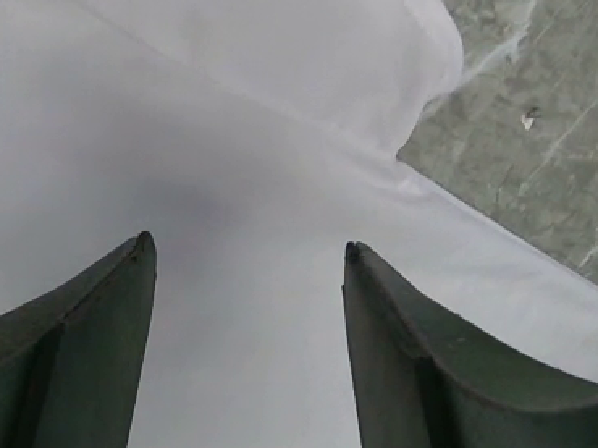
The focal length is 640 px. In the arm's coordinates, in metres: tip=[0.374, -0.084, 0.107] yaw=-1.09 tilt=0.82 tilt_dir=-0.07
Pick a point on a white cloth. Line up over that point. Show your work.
White cloth: pixel (168, 25)
Going straight down, the gripper lands at: (132, 179)
Error right in the image ≈ 0.014 m
Error up in the image ≈ 0.055 m
Image right, in the arm's axes = (cos(yaw), sin(yaw)) = (cos(-1.09), sin(-1.09)) = (0.462, -0.887)
Image up, in the arm's axes = (-sin(yaw), cos(yaw)) = (0.887, 0.462)
Move = error right · image right + error up · image up = 0.014 · (0.462, -0.887) + 0.055 · (0.887, 0.462) = (0.055, 0.013) m
Goal = tip + move = (0.374, -0.084) + (0.055, 0.013) = (0.429, -0.071) m
Distance to move = √(0.055² + 0.013²) = 0.057 m
Lined up to begin with (within 0.02 m)? 0.057 ≥ 0.02, so no
